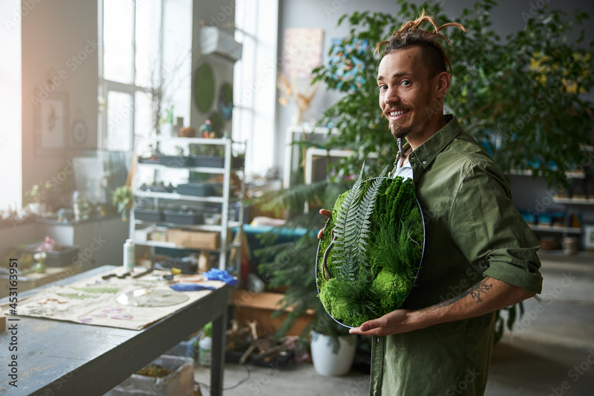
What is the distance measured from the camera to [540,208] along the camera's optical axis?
319 inches

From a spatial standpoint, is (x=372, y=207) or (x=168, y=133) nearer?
(x=372, y=207)

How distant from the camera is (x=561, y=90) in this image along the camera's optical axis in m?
2.87

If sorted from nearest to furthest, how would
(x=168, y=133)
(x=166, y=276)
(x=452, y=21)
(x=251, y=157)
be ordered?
(x=166, y=276) < (x=452, y=21) < (x=168, y=133) < (x=251, y=157)

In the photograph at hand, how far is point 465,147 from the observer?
1.14m

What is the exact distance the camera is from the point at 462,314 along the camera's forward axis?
3.37ft

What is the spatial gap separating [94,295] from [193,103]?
4308 mm

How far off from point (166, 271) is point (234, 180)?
1953 millimetres

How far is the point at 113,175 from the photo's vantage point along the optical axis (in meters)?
3.93

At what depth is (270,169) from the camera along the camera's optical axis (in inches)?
334

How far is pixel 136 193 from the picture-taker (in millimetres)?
3855

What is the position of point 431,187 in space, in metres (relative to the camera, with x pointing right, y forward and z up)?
(0.31, 1.12, 0.02)

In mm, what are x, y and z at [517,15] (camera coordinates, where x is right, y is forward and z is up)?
(3661, 7953, 3043)

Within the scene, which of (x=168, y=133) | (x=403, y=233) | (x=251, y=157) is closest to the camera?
(x=403, y=233)

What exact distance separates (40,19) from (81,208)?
136 cm

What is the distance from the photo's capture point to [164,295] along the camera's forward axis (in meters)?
1.89

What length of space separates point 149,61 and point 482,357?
4.36m

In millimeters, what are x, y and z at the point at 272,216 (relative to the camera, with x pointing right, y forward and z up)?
(-358, 7109, -283)

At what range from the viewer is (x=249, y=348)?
11.0ft

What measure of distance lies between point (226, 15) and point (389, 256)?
6.37 metres

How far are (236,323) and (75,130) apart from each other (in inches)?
77.2

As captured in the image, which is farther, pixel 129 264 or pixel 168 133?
pixel 168 133

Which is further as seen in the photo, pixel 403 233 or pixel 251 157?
pixel 251 157
